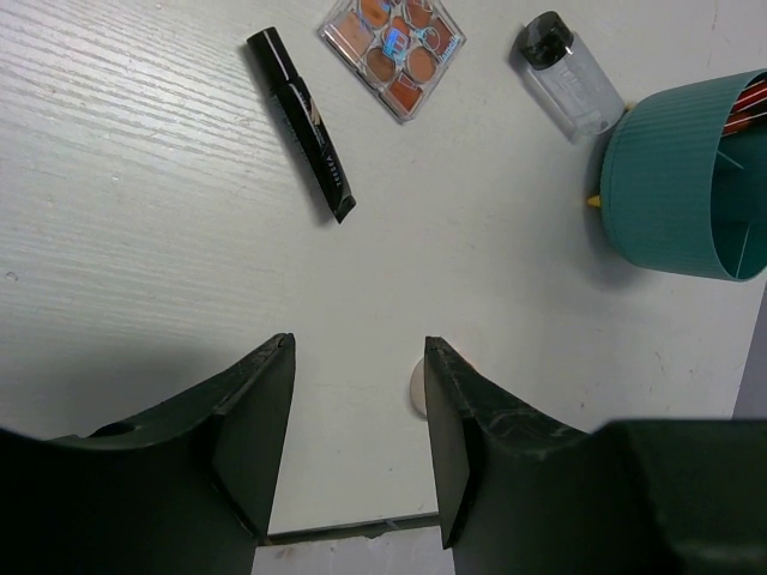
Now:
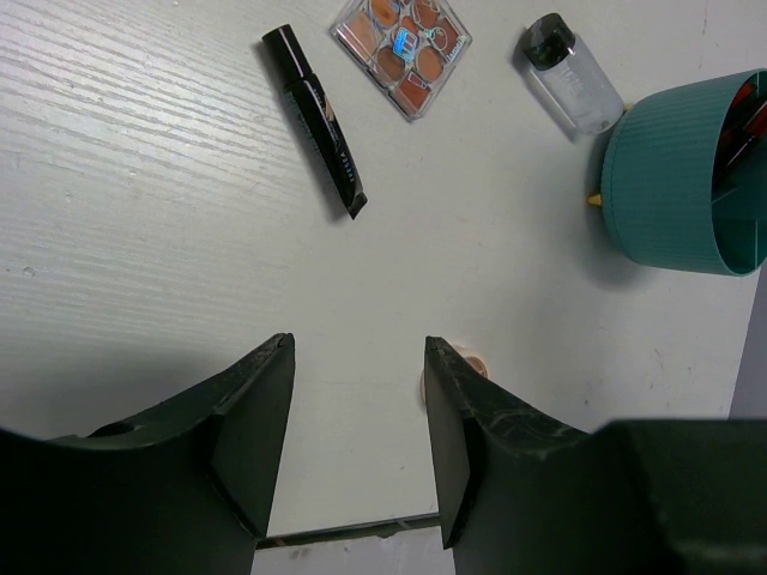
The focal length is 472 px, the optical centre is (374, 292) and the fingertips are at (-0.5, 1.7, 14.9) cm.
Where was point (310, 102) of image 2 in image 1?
[296, 106]
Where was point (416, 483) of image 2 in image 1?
[404, 485]
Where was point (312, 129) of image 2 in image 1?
[298, 134]
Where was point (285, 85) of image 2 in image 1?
[271, 88]
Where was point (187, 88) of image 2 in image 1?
[171, 91]
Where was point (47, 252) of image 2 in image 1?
[29, 256]
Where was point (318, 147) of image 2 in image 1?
[304, 151]
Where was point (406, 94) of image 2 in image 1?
[397, 95]
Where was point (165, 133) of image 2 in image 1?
[149, 138]
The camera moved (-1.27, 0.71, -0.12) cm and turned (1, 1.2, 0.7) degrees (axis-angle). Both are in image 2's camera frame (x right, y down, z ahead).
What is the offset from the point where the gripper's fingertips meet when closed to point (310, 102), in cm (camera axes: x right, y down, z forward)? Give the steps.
Same point in image 1: (296, 106)
Lens distortion: small
Corrected for the turn = (296, 106) rotated by (-1, -1.2, -0.7) degrees = (284, 116)
Parallax in x = 284 − 310 = -26 px
Pixels from centre = 284 − 374 = -90 px
Depth = (focal length × move right − pixels from centre × move ahead) ÷ parallax = (472 × (-1.27) − (-90) × (-0.12)) ÷ (-26) = (-599.44 − 10.8) ÷ (-26) = -610.24 ÷ (-26) = 23.5 cm
Right of the camera = (x − centre x) × depth ÷ focal length = (310 − 374) × 23.5 ÷ 472 = -3.2 cm
Down from the camera = (y − centre y) × depth ÷ focal length = (102 − 292) × 23.5 ÷ 472 = -9.5 cm
From the fingertips = (right, down, depth) − fingertips = (-3.2, -9.5, 23.5) − (-0.5, 1.7, 14.9) = (-2.7, -11.2, 8.6) cm
Between the fingers? no
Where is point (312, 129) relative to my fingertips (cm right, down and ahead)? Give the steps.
Same point in image 1: (298, 134)
Lens distortion: small
Corrected for the turn = (298, 134) rotated by (-1, -1.2, -0.7) degrees = (286, 144)
Parallax in x = 286 − 312 = -26 px
Pixels from centre = 286 − 374 = -88 px
Depth = (focal length × move right − pixels from centre × move ahead) ÷ parallax = (472 × (-1.27) − (-88) × (-0.12)) ÷ (-26) = (-599.44 − 10.56) ÷ (-26) = -610 ÷ (-26) = 23.5 cm
Right of the camera = (x − centre x) × depth ÷ focal length = (312 − 374) × 23.5 ÷ 472 = -3.1 cm
Down from the camera = (y − centre y) × depth ÷ focal length = (129 − 292) × 23.5 ÷ 472 = -8.1 cm
From the fingertips = (right, down, depth) − fingertips = (-3.1, -8.1, 23.5) − (-0.5, 1.7, 14.9) = (-2.6, -9.8, 8.6) cm
Between the fingers? no
